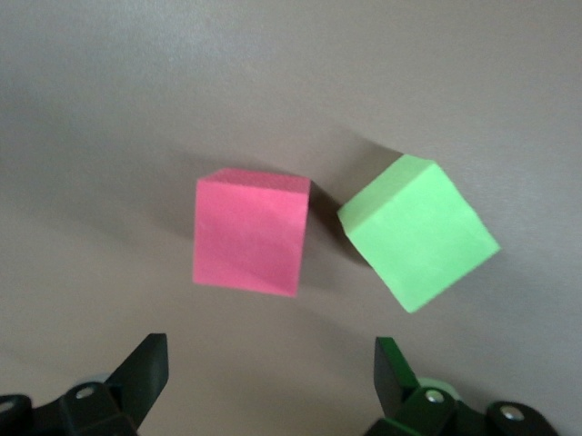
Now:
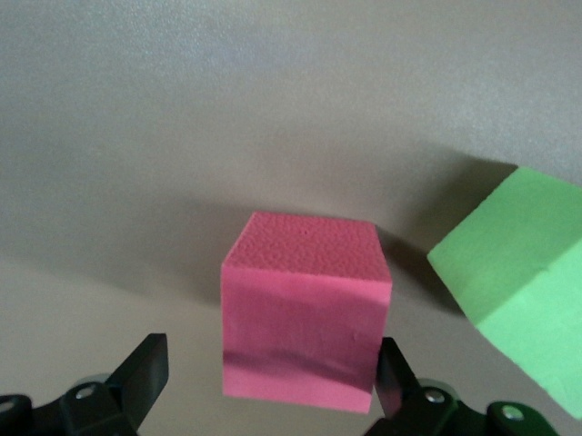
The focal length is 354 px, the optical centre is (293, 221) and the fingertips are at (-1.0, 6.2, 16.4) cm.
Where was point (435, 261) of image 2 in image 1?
[341, 211]
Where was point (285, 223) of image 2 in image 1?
[245, 172]
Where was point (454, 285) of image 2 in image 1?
[346, 220]
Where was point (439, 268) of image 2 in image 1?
[342, 214]
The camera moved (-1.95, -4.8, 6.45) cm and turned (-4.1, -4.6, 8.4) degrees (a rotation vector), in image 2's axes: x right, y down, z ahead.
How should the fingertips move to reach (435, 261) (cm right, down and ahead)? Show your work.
Same point in image 1: (341, 211)
Lens distortion: small
Without the rotation = (341, 211) rotated by (4.1, 4.6, -8.4) degrees = (367, 176)
Shift in y = 176 − 261 = -85 px
Pixels from centre = 176 − 221 = -45 px
Depth = (focal length × move down − pixels from centre × move ahead) ÷ shift = (354 × (-4.8) − (-45) × 6.45) ÷ (-85) = (-1699.2 − (-290.25)) ÷ (-85) = -1408.95 ÷ (-85) = 16.6 cm
Right of the camera = (x − centre x) × depth ÷ focal length = (435 − 293) × 16.6 ÷ 354 = 6.7 cm
Down from the camera = (y − centre y) × depth ÷ focal length = (261 − 221) × 16.6 ÷ 354 = 1.9 cm
From the fingertips = (right, down, depth) − fingertips = (6.7, 1.9, 16.6) − (-1.0, 6.2, 16.4) = (7.7, -4.3, 0.2) cm
If I closed now, would that point be between the fingertips? no
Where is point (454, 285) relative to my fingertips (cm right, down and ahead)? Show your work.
Same point in image 1: (346, 220)
Lens distortion: small
Without the rotation = (346, 220) rotated by (4.1, 4.6, -8.4) degrees = (373, 184)
Shift in y = 184 − 285 = -101 px
Pixels from centre = 184 − 221 = -37 px
Depth = (focal length × move down − pixels from centre × move ahead) ÷ shift = (354 × (-4.8) − (-37) × 6.45) ÷ (-101) = (-1699.2 − (-238.65)) ÷ (-101) = -1460.55 ÷ (-101) = 14.5 cm
Right of the camera = (x − centre x) × depth ÷ focal length = (454 − 293) × 14.5 ÷ 354 = 6.6 cm
Down from the camera = (y − centre y) × depth ÷ focal length = (285 − 221) × 14.5 ÷ 354 = 2.6 cm
From the fingertips = (right, down, depth) − fingertips = (6.6, 2.6, 14.5) − (-1.0, 6.2, 16.4) = (7.6, -3.6, -1.9) cm
If I closed now, would that point be between the fingertips? no
